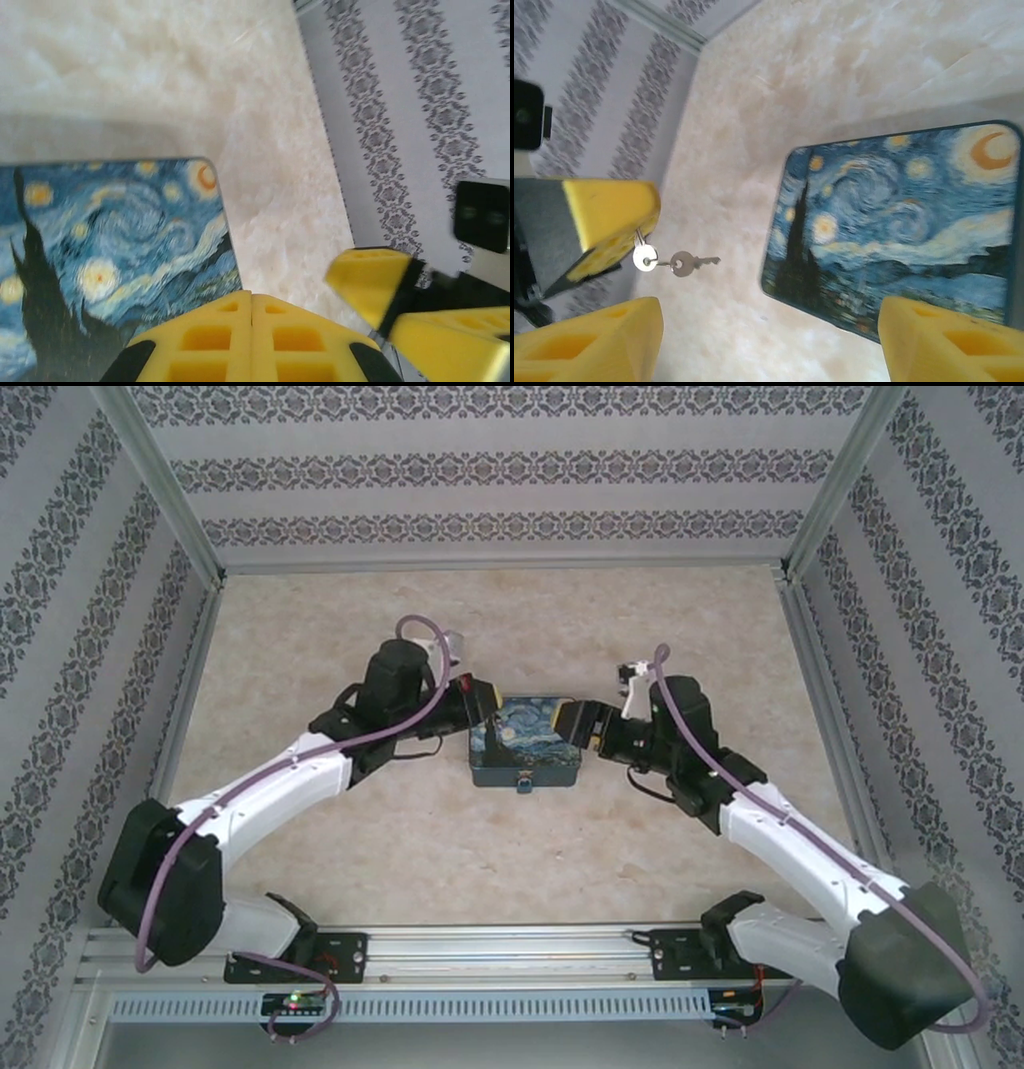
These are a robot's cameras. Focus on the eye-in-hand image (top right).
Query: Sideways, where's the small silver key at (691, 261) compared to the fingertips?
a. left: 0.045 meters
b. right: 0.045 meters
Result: a
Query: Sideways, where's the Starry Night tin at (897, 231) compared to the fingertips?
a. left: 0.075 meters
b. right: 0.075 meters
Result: b
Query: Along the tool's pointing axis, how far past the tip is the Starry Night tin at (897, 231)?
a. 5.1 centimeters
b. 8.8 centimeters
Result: b
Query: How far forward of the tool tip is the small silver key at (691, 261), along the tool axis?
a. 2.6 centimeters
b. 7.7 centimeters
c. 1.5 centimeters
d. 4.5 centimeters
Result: b
